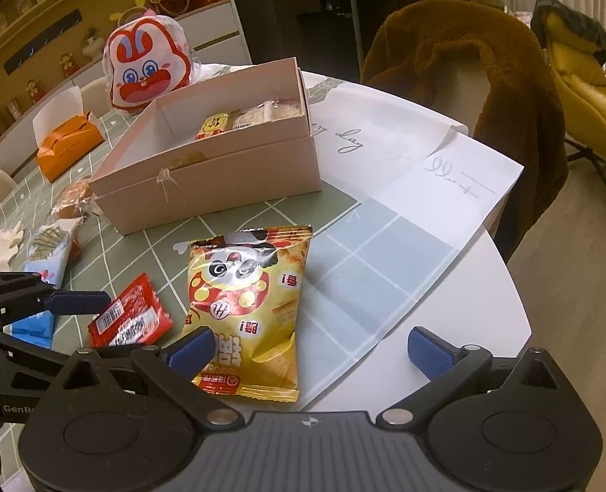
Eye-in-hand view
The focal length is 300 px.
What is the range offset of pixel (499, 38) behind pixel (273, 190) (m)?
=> 0.13
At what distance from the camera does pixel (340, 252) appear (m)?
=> 0.20
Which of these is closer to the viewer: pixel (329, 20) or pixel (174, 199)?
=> pixel (174, 199)
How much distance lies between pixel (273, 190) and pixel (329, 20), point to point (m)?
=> 2.35
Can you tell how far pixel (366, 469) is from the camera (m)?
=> 0.04
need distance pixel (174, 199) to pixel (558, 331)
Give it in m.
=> 1.12
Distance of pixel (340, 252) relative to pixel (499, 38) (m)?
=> 0.56
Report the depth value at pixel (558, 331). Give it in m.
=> 0.69
